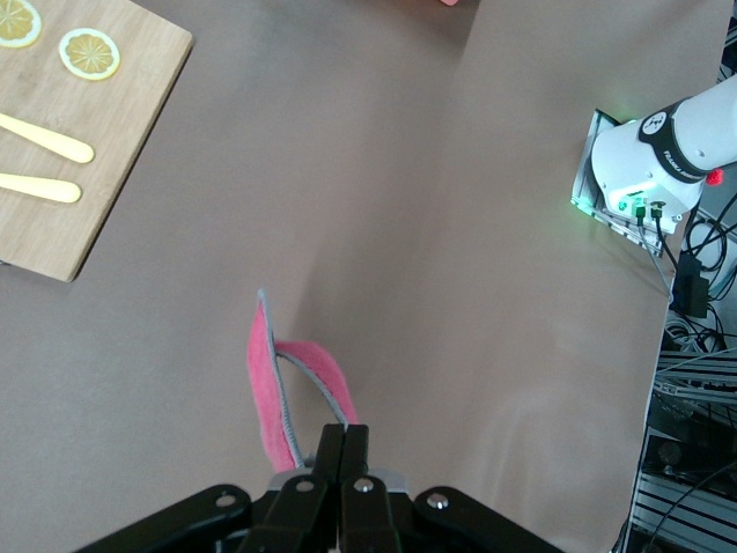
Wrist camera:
The spot at (552, 411) vs the spot at (153, 133): how much deeper into the scene is the first, in cm? Round it.
=> 14 cm
The spot at (631, 287) vs the cloth near (272, 386): how much deeper into the scene is the first, in cm? Round it.
=> 60 cm
The spot at (382, 69) vs the spot at (64, 521): how much deeper into the scene is the first, in cm? Round it.
=> 21 cm
